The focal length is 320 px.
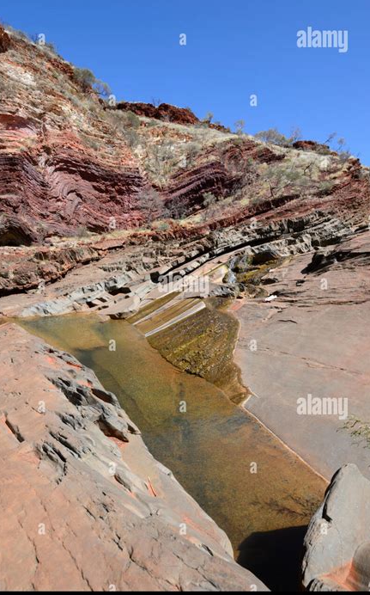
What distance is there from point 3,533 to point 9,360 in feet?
15.7

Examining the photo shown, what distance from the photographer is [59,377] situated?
614 cm

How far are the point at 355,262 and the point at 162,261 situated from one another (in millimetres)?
13009

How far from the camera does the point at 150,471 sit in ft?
16.3

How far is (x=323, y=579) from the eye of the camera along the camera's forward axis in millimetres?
2779

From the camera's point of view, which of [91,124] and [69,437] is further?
[91,124]

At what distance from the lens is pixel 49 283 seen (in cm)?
2034

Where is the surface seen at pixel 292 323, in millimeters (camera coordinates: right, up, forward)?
(3529, -865, 10541)

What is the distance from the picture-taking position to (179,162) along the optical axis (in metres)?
36.7

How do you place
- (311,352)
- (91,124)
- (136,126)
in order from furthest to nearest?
(136,126) → (91,124) → (311,352)

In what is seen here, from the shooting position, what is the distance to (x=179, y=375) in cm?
942

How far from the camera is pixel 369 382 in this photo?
22.0ft

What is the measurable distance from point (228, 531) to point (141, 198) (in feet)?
101

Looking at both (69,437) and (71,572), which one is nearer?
(71,572)

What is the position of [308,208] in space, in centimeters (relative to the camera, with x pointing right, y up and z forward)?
(928, 666, 2432)

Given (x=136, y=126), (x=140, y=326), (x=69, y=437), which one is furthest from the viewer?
(x=136, y=126)

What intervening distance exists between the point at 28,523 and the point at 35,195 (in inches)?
1021

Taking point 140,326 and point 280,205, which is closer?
point 140,326

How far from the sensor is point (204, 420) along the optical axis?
7.02 m

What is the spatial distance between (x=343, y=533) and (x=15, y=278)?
65.6 feet

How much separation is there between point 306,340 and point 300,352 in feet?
2.09

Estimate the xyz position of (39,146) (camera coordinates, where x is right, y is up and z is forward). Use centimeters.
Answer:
(-1160, 1203, 2593)

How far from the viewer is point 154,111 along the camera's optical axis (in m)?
49.5
